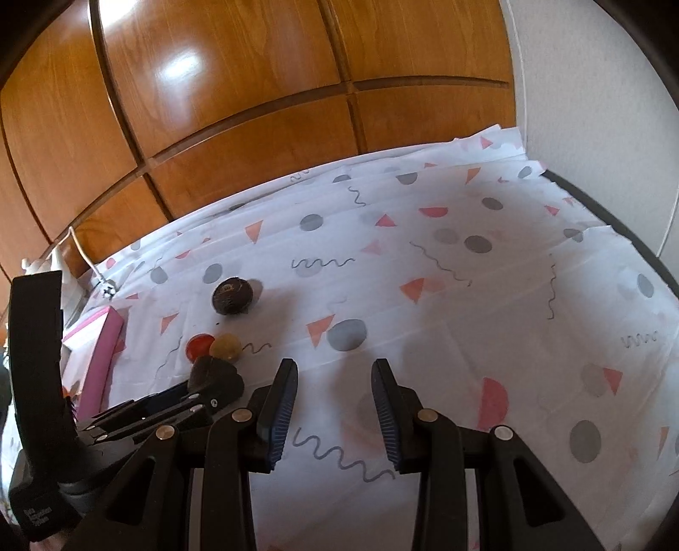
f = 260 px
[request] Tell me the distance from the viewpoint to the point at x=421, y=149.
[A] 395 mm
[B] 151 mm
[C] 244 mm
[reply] A
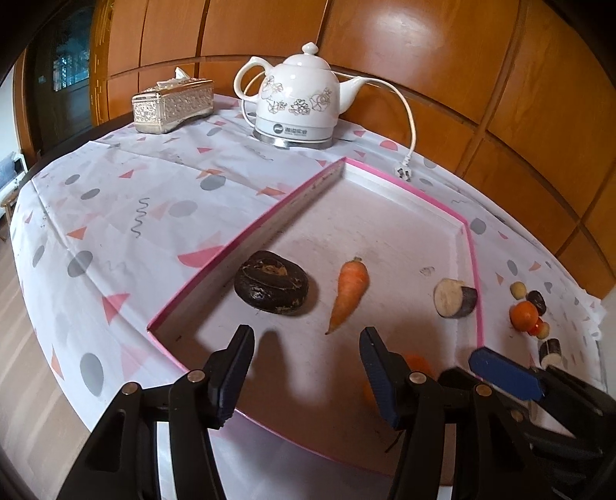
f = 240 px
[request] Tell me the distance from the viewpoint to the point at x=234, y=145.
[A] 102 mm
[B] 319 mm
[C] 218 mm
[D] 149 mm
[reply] B
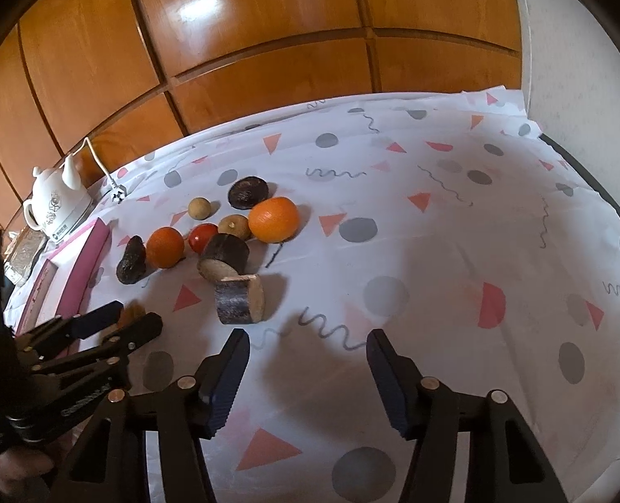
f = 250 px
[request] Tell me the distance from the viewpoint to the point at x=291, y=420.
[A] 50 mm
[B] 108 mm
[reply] B
